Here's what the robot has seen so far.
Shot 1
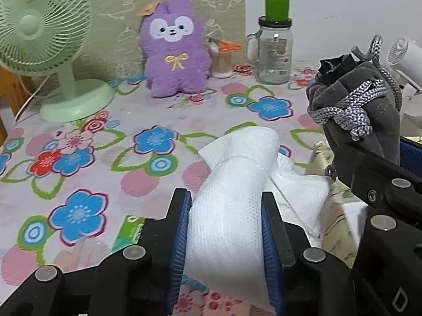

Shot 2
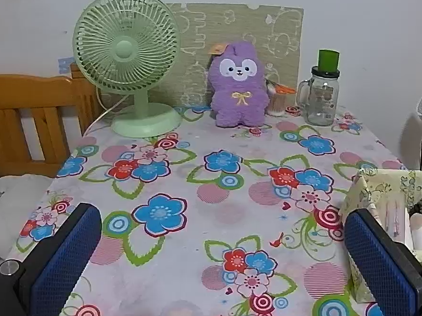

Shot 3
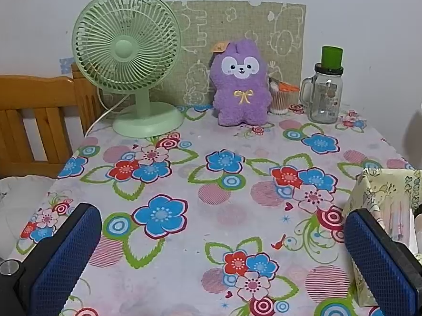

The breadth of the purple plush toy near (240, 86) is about 13 cm.
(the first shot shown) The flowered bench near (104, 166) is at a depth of 41 cm.
